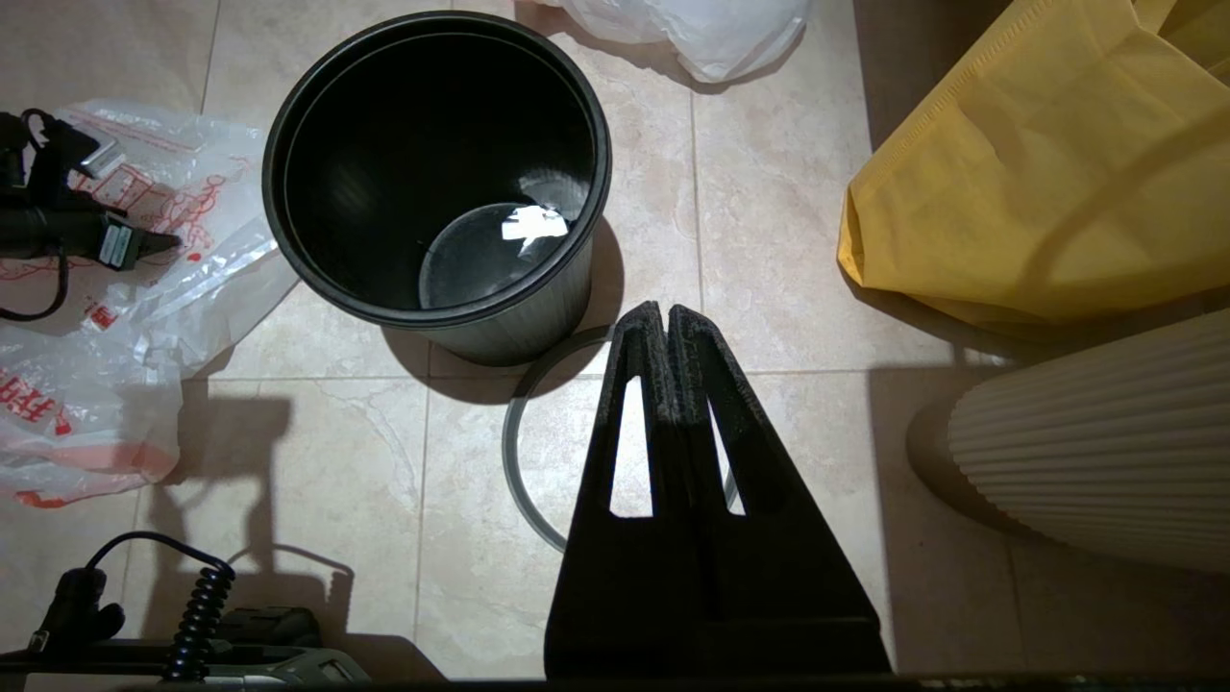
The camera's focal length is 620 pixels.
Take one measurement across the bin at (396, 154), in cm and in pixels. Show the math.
Actual size ≈ 26.0 cm
Edges: (279, 109), (595, 231)
Size in pixels = √((595 - 279)² + (231 - 109)²) = 339 px
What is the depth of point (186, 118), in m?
0.721
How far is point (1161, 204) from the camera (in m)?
0.392
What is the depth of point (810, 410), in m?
0.663
